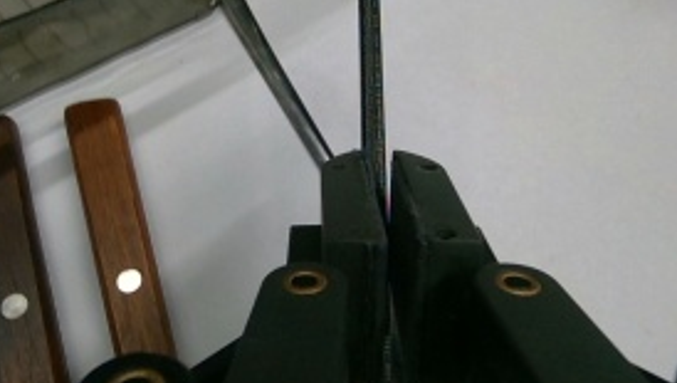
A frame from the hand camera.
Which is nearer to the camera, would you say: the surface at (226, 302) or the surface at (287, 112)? surface at (226, 302)
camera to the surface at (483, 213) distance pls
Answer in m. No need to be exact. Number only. 0.18
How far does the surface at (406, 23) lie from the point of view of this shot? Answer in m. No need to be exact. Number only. 0.22
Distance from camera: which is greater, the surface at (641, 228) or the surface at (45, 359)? surface at (641, 228)
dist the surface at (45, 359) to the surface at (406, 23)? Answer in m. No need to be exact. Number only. 0.17
